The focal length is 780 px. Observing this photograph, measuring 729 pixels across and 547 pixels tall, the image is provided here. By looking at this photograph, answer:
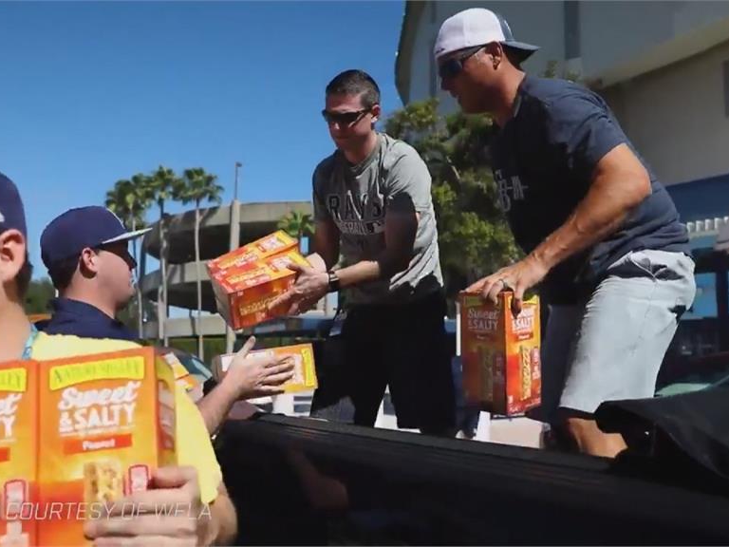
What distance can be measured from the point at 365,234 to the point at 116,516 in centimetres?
213

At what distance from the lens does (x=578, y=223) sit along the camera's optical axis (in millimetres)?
2106

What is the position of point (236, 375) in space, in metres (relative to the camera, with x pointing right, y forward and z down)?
(-0.36, 2.22, 0.29)

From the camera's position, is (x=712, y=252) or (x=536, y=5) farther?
(x=536, y=5)

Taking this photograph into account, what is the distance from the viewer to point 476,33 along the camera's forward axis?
93.7 inches

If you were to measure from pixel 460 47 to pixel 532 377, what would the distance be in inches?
40.0

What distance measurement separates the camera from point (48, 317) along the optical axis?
2.02m

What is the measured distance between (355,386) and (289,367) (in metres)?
0.58

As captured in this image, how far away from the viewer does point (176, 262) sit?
2433 centimetres

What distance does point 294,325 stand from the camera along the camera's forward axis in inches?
188

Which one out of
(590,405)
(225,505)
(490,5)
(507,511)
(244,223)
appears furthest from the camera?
(244,223)

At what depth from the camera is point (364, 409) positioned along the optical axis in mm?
3110

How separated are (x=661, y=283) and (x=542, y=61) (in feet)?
66.8

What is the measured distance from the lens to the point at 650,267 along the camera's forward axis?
7.18 ft

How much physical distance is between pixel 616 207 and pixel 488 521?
4.00 feet

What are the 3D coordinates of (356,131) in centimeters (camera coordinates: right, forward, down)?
(-3, 296, -54)

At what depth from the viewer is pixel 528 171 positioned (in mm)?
2361

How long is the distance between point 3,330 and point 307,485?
2.35 feet

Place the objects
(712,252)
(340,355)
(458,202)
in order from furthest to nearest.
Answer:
(458,202) > (712,252) > (340,355)

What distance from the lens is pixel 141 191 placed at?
126 ft

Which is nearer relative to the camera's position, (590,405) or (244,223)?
(590,405)

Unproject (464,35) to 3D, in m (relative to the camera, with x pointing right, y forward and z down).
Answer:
(0.30, 2.38, -0.72)
